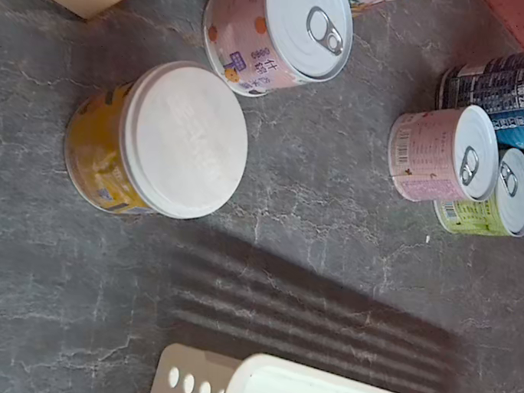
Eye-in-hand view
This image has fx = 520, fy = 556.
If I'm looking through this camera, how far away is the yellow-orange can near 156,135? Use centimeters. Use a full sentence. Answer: From the lens, the yellow-orange can near 156,135 is about 22 centimeters away.
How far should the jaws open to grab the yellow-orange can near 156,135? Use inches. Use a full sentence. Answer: A gripper closing on the yellow-orange can near 156,135 needs an opening of about 2 inches.
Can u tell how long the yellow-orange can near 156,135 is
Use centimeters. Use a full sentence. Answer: The maximum extent of the yellow-orange can near 156,135 is roughly 9 centimeters.
